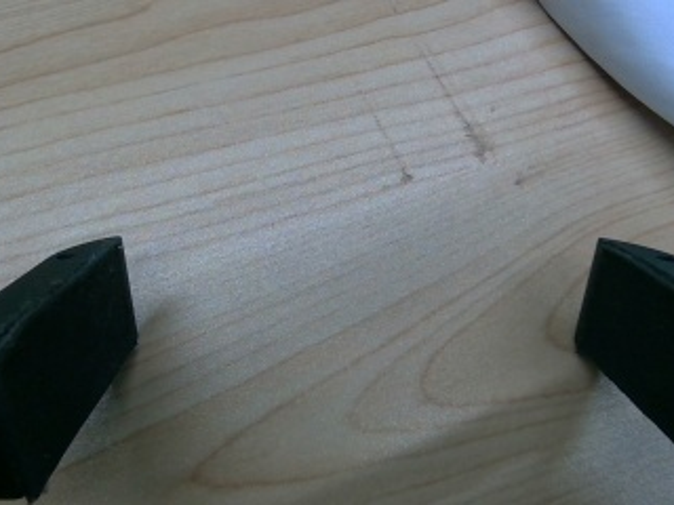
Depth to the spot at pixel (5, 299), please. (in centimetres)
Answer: 6.2
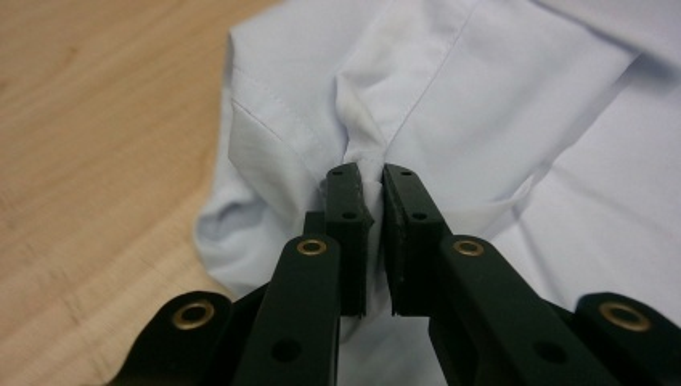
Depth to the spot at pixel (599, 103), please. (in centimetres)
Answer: 14.5
